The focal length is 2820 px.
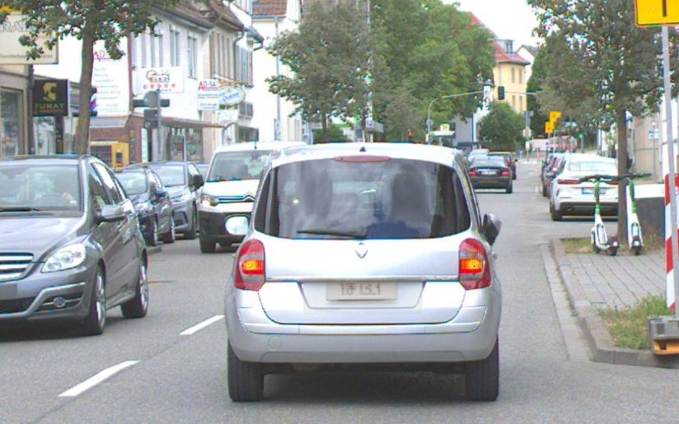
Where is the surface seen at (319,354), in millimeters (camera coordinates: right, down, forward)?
(-117, 813, 16222)

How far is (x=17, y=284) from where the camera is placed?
24.2 m

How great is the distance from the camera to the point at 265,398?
16618 mm

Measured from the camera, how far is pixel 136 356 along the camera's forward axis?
2095 centimetres

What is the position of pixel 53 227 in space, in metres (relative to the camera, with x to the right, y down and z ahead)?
(-2.48, 0.13, 24.55)

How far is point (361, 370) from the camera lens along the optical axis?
1679 cm

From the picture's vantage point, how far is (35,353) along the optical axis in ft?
70.3

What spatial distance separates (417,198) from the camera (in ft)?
53.4

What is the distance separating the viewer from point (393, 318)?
636 inches

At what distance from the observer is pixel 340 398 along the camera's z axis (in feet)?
56.0

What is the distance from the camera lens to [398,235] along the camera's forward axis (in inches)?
639
